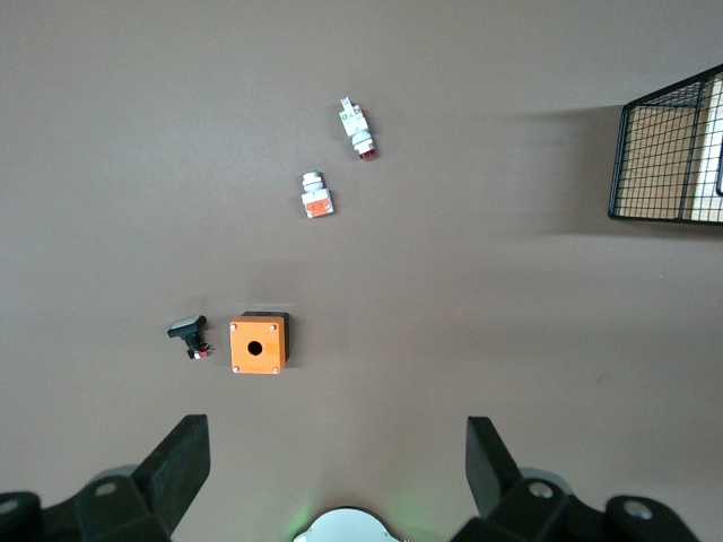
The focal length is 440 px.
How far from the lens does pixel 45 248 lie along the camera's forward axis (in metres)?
0.686

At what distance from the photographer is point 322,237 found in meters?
0.659

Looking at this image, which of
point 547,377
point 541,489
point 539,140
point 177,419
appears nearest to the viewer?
point 541,489

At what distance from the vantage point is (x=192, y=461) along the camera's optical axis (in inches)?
5.40

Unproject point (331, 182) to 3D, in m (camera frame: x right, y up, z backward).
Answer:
(-0.049, 0.137, -0.644)

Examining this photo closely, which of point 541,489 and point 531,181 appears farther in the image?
point 531,181

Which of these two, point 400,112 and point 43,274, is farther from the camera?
point 43,274

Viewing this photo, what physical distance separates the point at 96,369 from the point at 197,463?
0.700 metres

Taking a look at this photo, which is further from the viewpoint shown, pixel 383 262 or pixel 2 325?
pixel 2 325

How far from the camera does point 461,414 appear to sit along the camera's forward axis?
693 millimetres

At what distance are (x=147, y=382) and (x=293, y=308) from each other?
27.8 centimetres

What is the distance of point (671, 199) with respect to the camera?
0.553 metres

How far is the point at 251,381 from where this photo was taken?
705 millimetres

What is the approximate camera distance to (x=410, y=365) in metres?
0.684

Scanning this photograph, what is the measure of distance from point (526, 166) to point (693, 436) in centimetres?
49.7

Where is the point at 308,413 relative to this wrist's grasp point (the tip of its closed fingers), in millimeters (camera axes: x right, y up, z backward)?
(-81, -162, -544)

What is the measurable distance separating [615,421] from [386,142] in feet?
1.824

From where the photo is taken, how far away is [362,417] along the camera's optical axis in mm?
704

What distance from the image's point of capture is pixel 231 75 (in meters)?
0.626

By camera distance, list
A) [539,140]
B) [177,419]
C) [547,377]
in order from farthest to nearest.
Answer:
[177,419]
[547,377]
[539,140]

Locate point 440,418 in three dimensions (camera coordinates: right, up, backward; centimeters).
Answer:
(11.9, -22.7, -69.6)

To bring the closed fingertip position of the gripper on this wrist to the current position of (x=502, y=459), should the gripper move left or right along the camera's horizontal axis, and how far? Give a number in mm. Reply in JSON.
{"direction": "right", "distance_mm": 48}

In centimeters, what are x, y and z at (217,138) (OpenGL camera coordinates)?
(-21.8, 20.3, -64.2)

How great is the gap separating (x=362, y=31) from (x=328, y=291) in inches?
14.79

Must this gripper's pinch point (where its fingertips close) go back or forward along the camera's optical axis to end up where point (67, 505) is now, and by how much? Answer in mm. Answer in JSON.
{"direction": "back", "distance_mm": 58}

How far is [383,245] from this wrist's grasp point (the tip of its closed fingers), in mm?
504

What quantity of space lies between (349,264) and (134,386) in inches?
16.26
